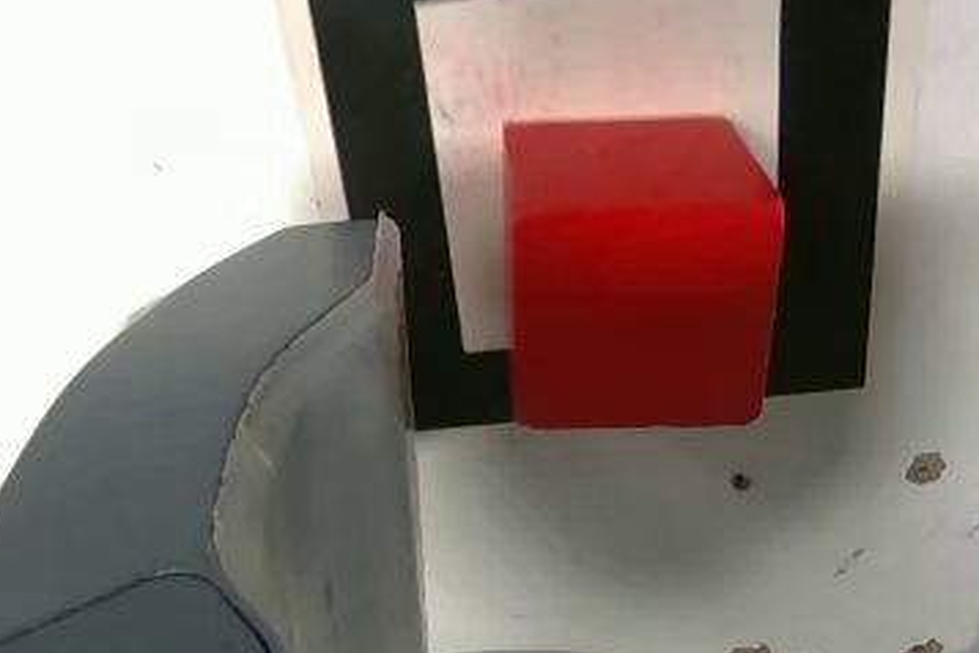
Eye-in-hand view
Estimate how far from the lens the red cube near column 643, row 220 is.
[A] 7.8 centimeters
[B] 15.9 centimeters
B
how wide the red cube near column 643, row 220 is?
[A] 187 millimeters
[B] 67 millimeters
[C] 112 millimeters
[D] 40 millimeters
D
